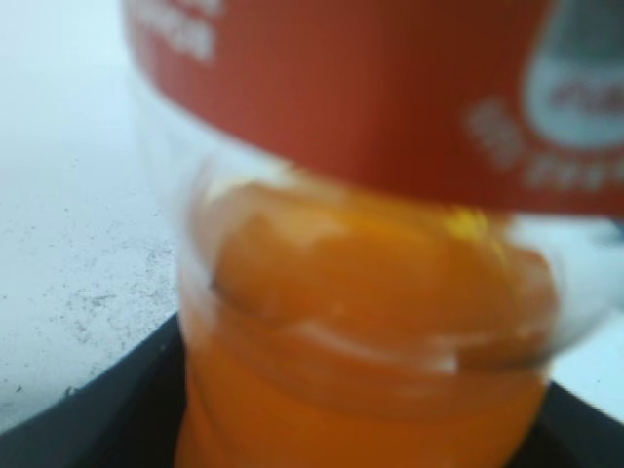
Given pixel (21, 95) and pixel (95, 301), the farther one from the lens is pixel (21, 95).
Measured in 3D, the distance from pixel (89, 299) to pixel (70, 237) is 0.029 m.
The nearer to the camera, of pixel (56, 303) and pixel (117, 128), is pixel (56, 303).
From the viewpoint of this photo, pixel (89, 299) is 0.139 m away.
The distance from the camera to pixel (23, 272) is 0.145 m.
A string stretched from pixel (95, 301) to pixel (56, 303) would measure 0.010 m.
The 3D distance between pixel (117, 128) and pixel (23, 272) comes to 0.086 m.
